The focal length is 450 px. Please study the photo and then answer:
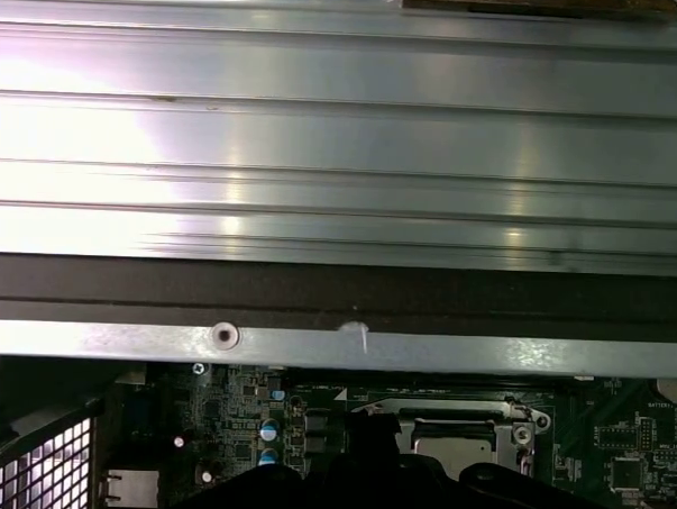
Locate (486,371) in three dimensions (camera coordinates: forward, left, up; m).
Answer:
(0.079, -0.027, -0.021)

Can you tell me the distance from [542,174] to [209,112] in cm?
19.8

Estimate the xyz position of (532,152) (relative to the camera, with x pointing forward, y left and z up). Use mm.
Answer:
(259, -114, 60)

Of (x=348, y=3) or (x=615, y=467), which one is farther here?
(x=348, y=3)

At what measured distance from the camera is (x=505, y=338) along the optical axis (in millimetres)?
79

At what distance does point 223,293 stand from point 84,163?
22.8cm

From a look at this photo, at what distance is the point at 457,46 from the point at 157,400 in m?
0.255

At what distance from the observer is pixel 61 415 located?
0.482 ft

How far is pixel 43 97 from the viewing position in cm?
25.6

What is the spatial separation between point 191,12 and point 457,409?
26.3cm

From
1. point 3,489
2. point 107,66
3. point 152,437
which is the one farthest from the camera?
point 107,66

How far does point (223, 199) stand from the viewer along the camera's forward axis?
26.3 cm

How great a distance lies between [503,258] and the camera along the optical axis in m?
0.262

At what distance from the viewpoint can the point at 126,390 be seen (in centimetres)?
21.6

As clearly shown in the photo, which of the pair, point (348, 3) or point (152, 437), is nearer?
point (152, 437)

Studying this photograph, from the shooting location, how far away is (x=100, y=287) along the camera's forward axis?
0.082 meters

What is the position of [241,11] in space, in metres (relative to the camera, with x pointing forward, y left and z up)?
(0.256, 0.056, 0.140)

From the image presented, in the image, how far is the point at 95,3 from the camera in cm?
25.5

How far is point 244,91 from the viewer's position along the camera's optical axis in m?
0.257

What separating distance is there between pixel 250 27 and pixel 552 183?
0.650 ft

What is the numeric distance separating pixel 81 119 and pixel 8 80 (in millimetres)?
46

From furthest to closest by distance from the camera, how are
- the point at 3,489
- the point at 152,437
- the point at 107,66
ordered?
the point at 107,66, the point at 152,437, the point at 3,489

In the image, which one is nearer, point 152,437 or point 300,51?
point 152,437
